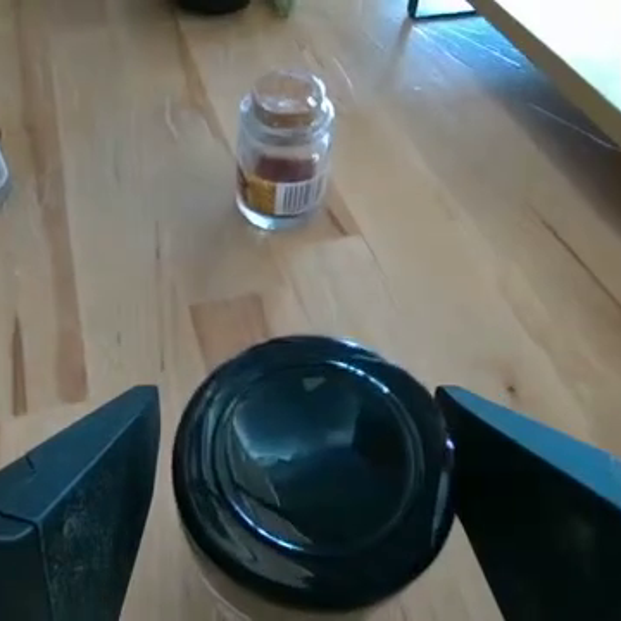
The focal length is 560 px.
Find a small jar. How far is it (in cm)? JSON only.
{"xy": [288, 112], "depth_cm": 22.1}
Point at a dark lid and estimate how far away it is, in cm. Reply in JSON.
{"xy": [311, 464], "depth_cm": 8.5}
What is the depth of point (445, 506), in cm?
8.4
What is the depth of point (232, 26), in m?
0.38
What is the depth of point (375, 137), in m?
0.31
